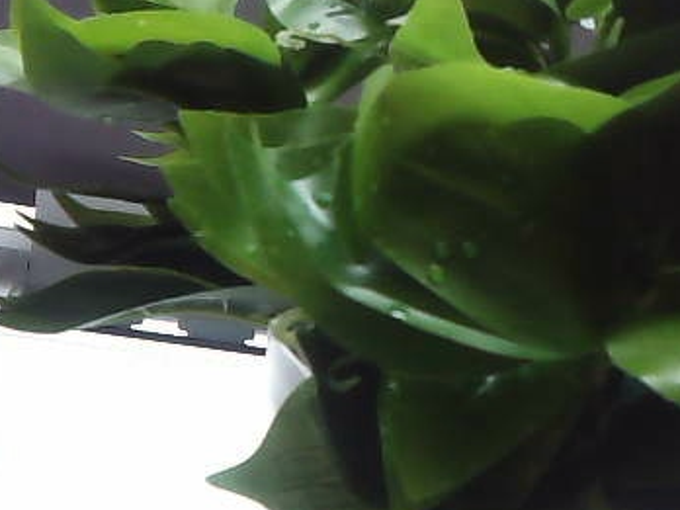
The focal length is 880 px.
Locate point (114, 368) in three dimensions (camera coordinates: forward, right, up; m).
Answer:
(0.493, -0.127, -0.064)

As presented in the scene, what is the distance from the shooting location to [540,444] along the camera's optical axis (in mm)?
161

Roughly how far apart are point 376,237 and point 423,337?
0.019 metres

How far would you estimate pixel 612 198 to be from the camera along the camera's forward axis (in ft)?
0.523

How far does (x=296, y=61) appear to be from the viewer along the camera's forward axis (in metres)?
0.225

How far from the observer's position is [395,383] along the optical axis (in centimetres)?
15.7

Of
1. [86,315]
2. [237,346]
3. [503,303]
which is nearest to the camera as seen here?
[503,303]

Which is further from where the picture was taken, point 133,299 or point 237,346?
point 237,346

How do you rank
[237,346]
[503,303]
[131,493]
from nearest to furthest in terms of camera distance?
[503,303] → [131,493] → [237,346]

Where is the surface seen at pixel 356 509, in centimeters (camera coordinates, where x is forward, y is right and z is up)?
(16.2, 0.3, -4.7)

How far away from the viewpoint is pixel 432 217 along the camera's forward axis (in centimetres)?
14.4

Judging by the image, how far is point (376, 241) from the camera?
140 millimetres

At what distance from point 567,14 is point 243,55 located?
0.074 metres

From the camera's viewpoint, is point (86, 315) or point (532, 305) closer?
point (532, 305)

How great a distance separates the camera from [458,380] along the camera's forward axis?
155mm

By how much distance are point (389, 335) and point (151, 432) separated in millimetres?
321

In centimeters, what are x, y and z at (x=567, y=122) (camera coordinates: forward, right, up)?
(15.3, 3.8, 2.2)

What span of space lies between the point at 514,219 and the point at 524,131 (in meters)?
0.015

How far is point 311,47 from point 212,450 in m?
0.265

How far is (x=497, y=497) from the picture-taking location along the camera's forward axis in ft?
0.537

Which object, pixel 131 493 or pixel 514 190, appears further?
pixel 131 493

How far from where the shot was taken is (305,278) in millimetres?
143
